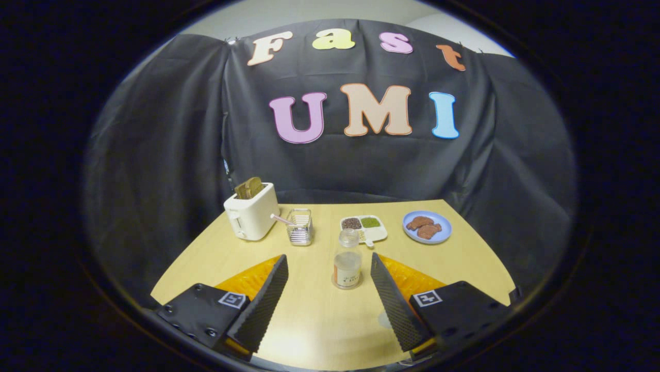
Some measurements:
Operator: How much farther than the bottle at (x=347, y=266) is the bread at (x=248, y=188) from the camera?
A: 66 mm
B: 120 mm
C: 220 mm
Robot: C: 220 mm
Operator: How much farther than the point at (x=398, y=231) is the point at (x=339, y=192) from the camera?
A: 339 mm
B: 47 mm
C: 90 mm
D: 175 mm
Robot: A: 339 mm
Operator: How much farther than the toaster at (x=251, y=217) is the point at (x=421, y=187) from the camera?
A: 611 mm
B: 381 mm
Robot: B: 381 mm
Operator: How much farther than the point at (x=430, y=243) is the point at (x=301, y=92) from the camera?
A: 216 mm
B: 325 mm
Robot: A: 216 mm
